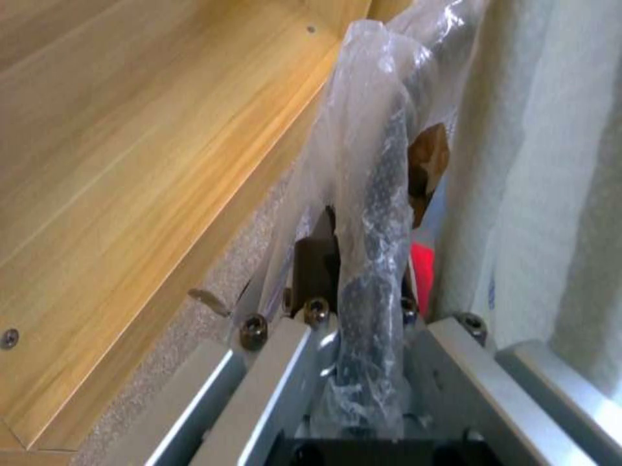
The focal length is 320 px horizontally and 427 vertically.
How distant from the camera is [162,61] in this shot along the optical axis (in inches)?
17.10

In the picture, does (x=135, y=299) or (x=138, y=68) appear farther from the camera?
(x=138, y=68)

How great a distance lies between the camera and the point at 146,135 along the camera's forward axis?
386 millimetres

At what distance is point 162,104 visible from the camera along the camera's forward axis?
1.338 ft

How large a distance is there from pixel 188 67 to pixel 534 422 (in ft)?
1.57

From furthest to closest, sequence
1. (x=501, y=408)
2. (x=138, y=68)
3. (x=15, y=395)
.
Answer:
(x=138, y=68)
(x=15, y=395)
(x=501, y=408)

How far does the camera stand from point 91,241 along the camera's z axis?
32.9 centimetres

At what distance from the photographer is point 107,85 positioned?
40.0 centimetres

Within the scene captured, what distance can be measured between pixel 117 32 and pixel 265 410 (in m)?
0.51

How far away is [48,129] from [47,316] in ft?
0.57

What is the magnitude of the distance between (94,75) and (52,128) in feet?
0.25

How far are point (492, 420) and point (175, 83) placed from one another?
1.499 ft

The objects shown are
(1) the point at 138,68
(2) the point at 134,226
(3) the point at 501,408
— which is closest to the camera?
(3) the point at 501,408

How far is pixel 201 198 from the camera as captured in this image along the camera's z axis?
0.37 meters

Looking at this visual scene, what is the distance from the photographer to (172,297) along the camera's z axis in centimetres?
36.8

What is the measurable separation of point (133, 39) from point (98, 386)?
34.5cm

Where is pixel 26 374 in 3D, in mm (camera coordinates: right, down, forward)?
(-251, 93, 276)

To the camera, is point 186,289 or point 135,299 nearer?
point 135,299

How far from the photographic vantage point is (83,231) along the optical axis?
33.1cm

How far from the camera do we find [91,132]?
37.2 cm

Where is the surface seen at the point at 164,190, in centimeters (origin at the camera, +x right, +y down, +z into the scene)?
(-17.0, -3.9, 36.6)

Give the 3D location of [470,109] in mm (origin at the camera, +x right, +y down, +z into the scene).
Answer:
(49, -29, 96)

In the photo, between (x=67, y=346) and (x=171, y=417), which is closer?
(x=171, y=417)
